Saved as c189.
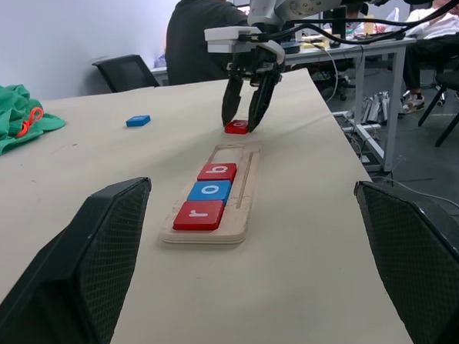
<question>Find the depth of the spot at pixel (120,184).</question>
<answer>0.088 meters</answer>
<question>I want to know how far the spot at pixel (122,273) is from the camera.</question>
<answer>0.076 meters</answer>
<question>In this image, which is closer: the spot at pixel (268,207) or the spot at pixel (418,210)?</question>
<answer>the spot at pixel (418,210)</answer>
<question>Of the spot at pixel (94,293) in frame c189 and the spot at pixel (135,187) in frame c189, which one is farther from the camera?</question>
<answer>the spot at pixel (135,187) in frame c189</answer>
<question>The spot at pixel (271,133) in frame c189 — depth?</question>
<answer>0.376 meters</answer>
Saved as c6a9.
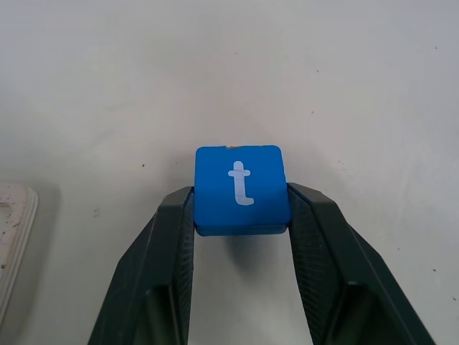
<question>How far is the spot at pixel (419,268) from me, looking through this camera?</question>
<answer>0.105 meters</answer>
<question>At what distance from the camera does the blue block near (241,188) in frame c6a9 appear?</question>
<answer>0.098 meters</answer>
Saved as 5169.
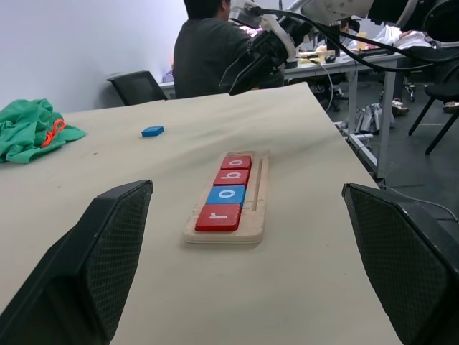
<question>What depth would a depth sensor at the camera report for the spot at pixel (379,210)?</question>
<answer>0.078 meters</answer>
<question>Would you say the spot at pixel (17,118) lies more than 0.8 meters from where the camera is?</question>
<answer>no</answer>
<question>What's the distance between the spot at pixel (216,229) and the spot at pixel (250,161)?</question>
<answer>0.118 meters</answer>
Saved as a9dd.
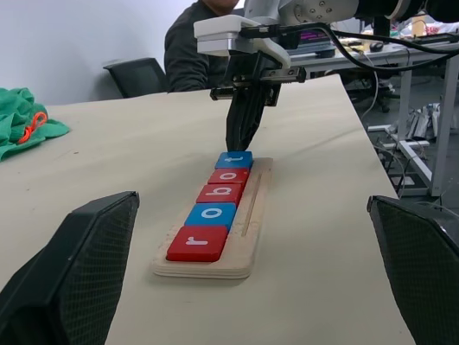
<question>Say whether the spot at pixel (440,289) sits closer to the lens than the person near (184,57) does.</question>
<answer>yes</answer>
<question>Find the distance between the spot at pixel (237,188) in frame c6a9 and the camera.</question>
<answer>0.098 meters</answer>
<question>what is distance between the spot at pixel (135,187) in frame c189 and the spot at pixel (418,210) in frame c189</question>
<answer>0.073 meters</answer>
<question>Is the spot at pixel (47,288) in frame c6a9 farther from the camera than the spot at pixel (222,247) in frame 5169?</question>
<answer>no</answer>
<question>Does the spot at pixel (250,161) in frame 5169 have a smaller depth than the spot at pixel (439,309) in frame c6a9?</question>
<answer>no</answer>
